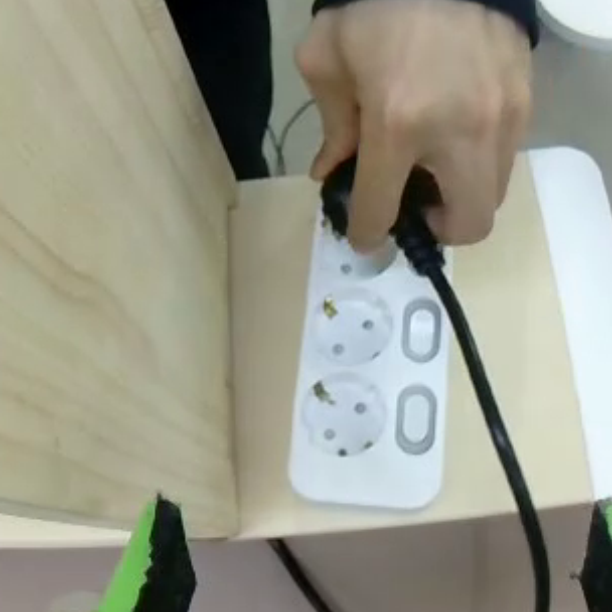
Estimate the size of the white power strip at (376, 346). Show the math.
Real size ~ 12.2 cm
Edge pixels: (362, 506), (385, 251)
Apparent size = sqrt((385 - 362)**2 + (506 - 251)**2) = 256 px
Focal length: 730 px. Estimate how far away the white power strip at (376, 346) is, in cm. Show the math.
Distance from the camera = focal length * real size / apparent size = 730 * 12.2 / 256 = 34.8 cm
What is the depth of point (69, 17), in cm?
18.1
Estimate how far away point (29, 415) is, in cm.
14.7
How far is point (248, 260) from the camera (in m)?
0.397
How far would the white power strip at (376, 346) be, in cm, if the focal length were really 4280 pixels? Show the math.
Distance from the camera = focal length * real size / apparent size = 4280 * 12.2 / 256 = 204.0 cm
